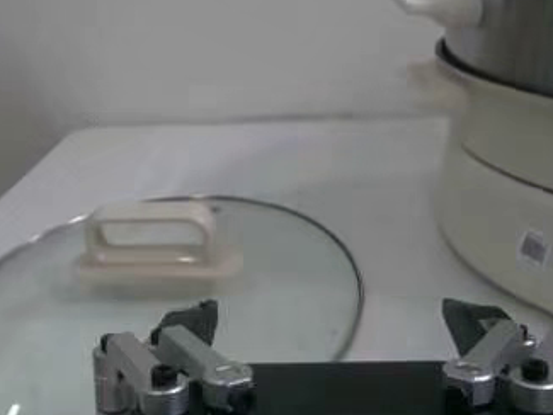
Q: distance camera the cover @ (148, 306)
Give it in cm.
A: Approximately 39.3 cm
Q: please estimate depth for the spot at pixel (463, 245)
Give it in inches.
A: Approximately 15.5 in
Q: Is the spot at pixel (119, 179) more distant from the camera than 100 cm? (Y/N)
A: N
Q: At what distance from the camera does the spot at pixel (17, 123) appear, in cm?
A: Approximately 73.6 cm
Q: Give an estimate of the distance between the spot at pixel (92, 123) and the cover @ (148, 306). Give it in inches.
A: Approximately 16.2 in
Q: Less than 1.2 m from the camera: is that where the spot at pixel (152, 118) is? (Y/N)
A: Y
